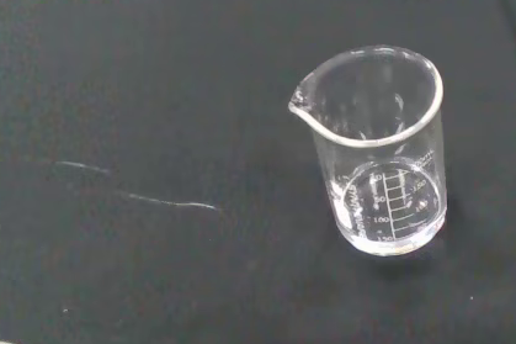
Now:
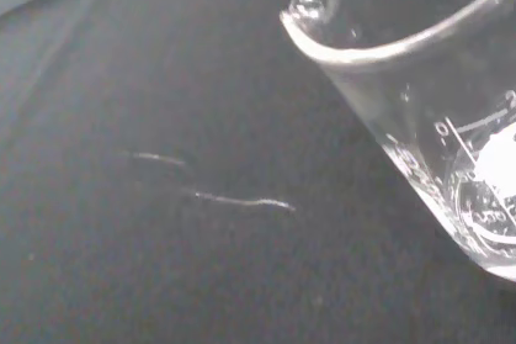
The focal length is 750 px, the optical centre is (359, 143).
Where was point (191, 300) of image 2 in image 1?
[147, 267]
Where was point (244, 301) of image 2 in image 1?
[193, 268]
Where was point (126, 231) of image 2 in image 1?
[68, 220]
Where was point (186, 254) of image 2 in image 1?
[134, 238]
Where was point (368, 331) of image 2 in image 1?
[288, 282]
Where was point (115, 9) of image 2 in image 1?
out of view
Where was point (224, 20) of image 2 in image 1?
[120, 64]
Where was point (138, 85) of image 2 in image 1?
[42, 106]
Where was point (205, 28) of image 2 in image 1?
[101, 68]
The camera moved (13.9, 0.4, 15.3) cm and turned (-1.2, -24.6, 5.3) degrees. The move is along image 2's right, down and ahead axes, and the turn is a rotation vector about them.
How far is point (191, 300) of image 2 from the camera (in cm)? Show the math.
Same point in image 1: (147, 267)
Lens distortion: small
Corrected for the turn = (147, 267) rotated by (1.2, 24.6, -5.3) degrees = (486, 252)
Disparity in x = 486 - 191 = 295 px
Pixels from centre = 486 - 359 = 127 px
Depth = (focal length · move right - pixels from centre · move ahead) / disparity = (750 · 13.9 - 127 · 15.3) / 295 = (10425 - 1943.1) / 295 = 8481.9 / 295 = 28.8 cm
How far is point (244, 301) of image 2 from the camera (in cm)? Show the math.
Same point in image 1: (193, 268)
Lens distortion: small
Corrected for the turn = (193, 268) rotated by (1.2, 24.6, -5.3) degrees = (531, 252)
Disparity in x = 531 - 244 = 287 px
Pixels from centre = 531 - 359 = 172 px
Depth = (focal length · move right - pixels from centre · move ahead) / disparity = (750 · 13.9 - 172 · 15.3) / 287 = (10425 - 2631.6) / 287 = 7793.4 / 287 = 27.2 cm
